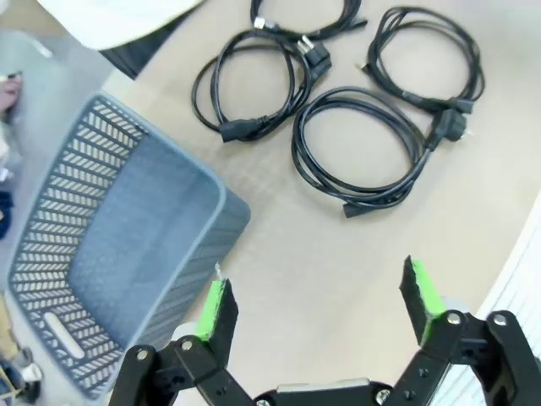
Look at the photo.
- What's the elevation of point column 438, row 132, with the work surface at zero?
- Its height is 1.3in.
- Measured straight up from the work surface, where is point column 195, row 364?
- Its height is 11.0in.
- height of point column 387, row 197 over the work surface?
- It's 1.1in up.
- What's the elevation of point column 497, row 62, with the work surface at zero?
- It's 0.0in up.
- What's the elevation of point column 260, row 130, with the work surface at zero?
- Its height is 0.8in.
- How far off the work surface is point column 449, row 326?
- It's 10.5in up.
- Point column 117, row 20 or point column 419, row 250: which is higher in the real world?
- Point column 117, row 20 is higher.
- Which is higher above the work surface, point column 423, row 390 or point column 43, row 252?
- Point column 423, row 390 is higher.
